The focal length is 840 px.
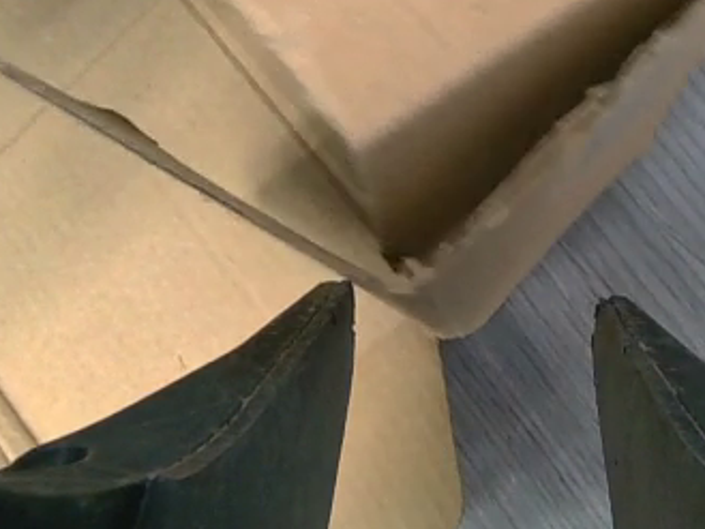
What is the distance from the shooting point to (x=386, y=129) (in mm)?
84

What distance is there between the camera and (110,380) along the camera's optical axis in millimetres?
223

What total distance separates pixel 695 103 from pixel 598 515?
102 mm

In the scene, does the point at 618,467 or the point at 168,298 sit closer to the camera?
the point at 618,467

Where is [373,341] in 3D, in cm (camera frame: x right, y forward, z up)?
(0.6, 20.8, -1.9)

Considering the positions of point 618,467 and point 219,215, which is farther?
point 219,215

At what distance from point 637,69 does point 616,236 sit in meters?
0.10

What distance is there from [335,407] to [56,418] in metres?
0.11

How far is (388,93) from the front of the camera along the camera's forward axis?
8.4cm

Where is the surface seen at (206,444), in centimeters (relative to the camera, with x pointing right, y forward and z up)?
(-1.3, 8.3, -1.7)

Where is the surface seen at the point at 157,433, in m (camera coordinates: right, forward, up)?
(-0.019, 0.087, -0.016)

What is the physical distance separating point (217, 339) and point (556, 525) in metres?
0.09

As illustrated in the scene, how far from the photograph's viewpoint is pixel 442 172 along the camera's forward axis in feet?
0.35

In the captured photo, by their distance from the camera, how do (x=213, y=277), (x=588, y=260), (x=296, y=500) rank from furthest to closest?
(x=213, y=277), (x=588, y=260), (x=296, y=500)

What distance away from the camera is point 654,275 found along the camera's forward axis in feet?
0.64

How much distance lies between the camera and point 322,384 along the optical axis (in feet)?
0.41

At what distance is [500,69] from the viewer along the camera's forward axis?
86mm

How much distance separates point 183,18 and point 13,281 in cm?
8.0

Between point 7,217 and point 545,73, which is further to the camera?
point 7,217

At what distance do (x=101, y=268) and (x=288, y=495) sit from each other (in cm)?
13.4

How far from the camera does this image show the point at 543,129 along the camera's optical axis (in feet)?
0.38

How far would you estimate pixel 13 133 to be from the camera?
0.23 metres

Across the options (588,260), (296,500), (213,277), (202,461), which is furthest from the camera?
(213,277)
